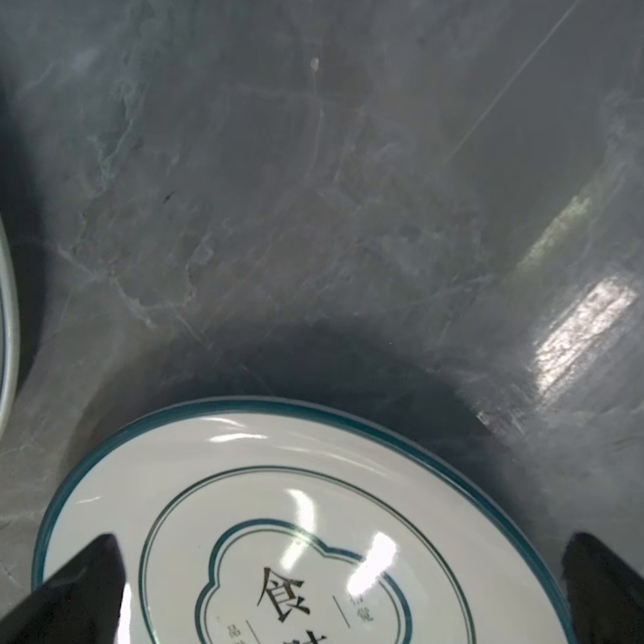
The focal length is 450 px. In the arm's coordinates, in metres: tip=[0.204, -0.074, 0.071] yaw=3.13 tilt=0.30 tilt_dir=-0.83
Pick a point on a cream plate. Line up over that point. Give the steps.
Cream plate: at (338, 583)
Going straight down, the gripper lands at: (367, 446)
Gap right in the picture ≈ -0.012 m
Gap up in the picture ≈ -0.063 m
Picture right, in the arm's axes = (cos(yaw), sin(yaw)) = (cos(3.13), sin(3.13)) = (-1.000, 0.012)
Picture up, in the arm's axes = (-sin(yaw), cos(yaw)) = (-0.012, -1.000)
Move = gap right * picture right + gap up * picture up = -0.012 * (-1.000, 0.012) + (-0.063) * (-0.012, -1.000) = (0.013, 0.063) m
Goal = tip + move = (0.204, -0.074) + (0.013, 0.063) = (0.217, -0.011) m
Distance to move = sqrt(0.013^2 + 0.063^2) = 0.064 m
Lined up already (within 0.02 m)? 0.064 >= 0.02, so no
